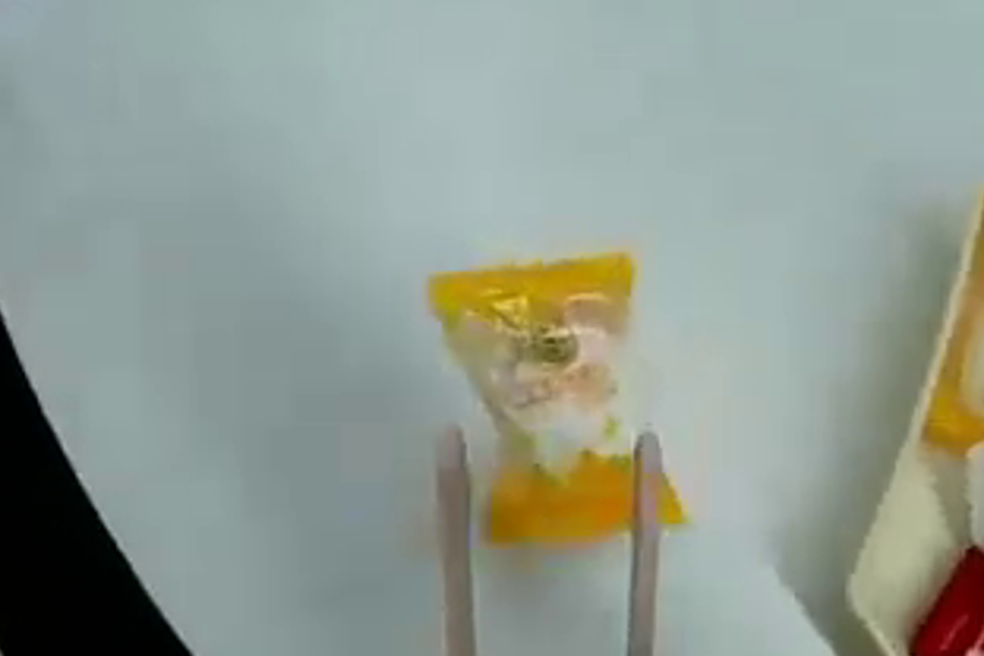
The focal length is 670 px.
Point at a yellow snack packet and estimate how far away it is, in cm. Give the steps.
Position in the image: (537, 332)
Edges: (529, 266), (560, 539)
Apparent span = sqrt((560 - 529)^2 + (539 - 266)^2) = 275 px
Physical span: about 7.1 cm
Depth = focal length * physical span / apparent span = 670 * 7.1 / 275 = 17.3 cm
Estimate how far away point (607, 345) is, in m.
0.176
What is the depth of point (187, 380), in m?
0.184
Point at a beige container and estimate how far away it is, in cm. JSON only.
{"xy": [909, 537], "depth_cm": 16.9}
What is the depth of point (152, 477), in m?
0.183
